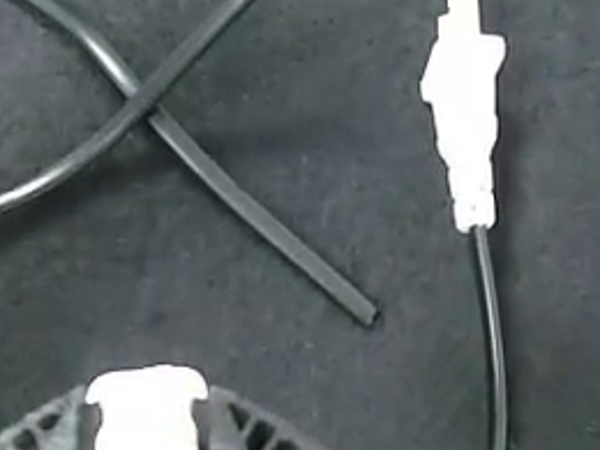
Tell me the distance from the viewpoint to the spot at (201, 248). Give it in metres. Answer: about 0.231 metres
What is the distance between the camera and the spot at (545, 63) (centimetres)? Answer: about 24.5 centimetres
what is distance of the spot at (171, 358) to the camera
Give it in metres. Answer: about 0.223 metres
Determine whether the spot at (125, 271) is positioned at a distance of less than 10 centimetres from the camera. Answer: no
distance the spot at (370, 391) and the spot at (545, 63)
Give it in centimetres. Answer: about 8.5 centimetres
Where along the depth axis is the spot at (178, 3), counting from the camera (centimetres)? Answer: about 24.9 centimetres
